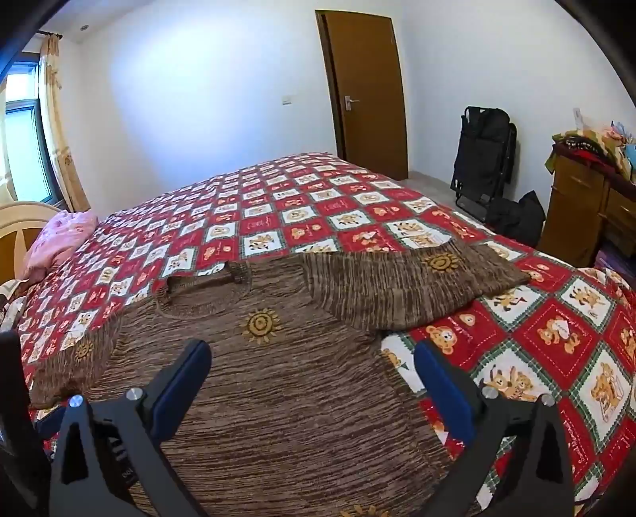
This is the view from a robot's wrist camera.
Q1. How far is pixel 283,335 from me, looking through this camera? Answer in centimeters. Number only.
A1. 29

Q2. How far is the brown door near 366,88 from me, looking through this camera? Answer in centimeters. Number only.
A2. 194

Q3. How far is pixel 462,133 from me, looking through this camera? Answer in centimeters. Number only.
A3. 156

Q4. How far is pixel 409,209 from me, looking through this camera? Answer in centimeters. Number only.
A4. 53

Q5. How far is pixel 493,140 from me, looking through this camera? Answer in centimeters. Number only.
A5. 124

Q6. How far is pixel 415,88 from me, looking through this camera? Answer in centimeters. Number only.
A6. 189

